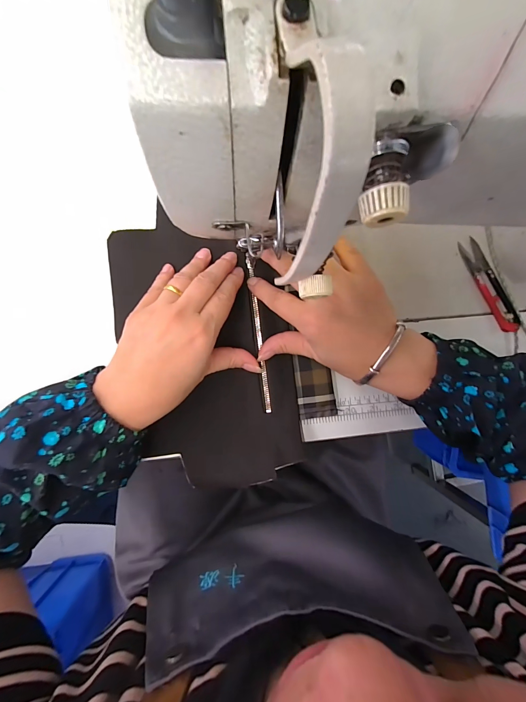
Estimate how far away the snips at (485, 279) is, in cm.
31.7
